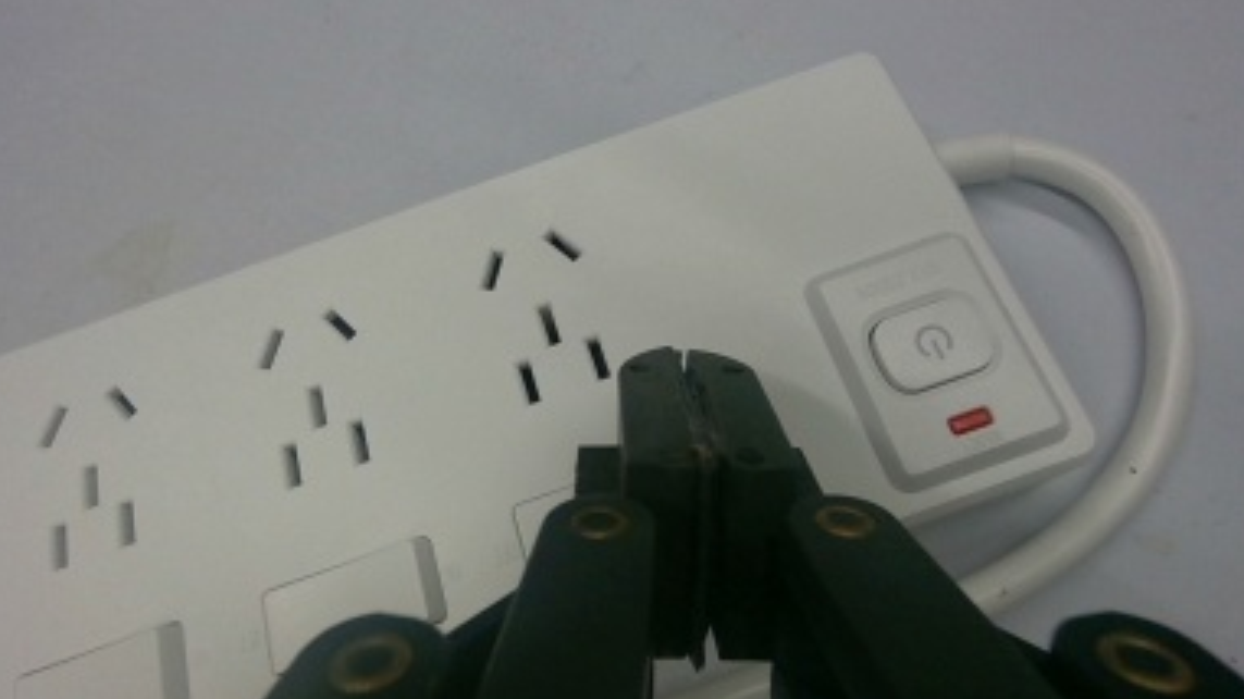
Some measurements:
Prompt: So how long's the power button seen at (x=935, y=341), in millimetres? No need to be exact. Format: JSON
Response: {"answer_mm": 19}

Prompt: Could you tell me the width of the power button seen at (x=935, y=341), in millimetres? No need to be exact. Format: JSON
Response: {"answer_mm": 13}

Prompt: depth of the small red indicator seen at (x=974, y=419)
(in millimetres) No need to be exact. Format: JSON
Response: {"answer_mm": 109}

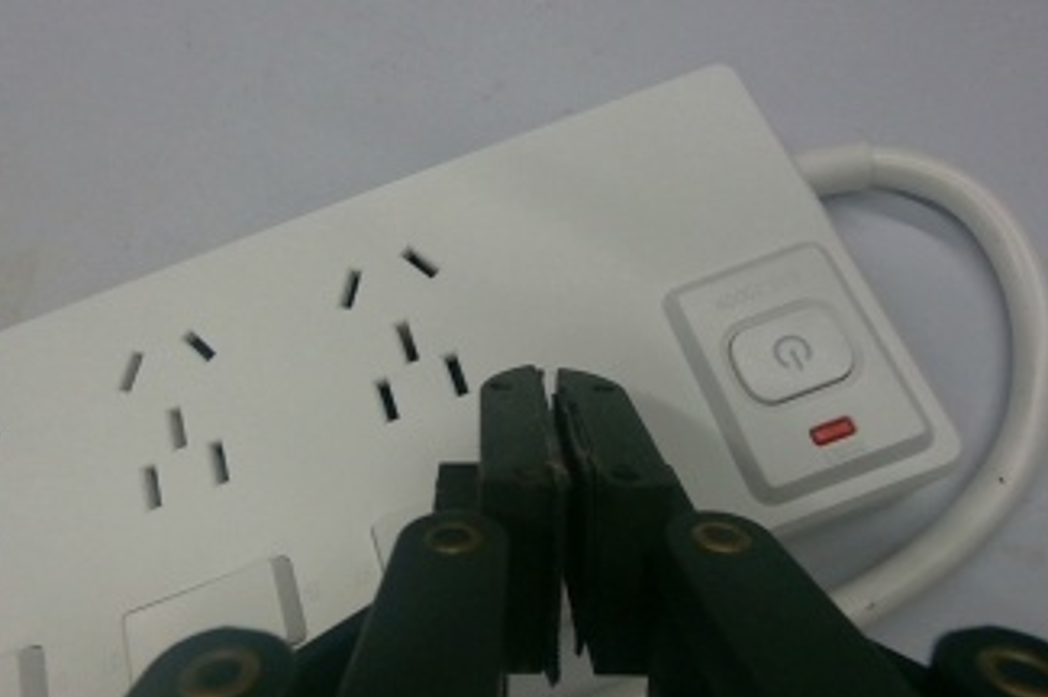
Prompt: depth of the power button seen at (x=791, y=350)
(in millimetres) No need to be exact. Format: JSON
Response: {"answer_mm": 111}

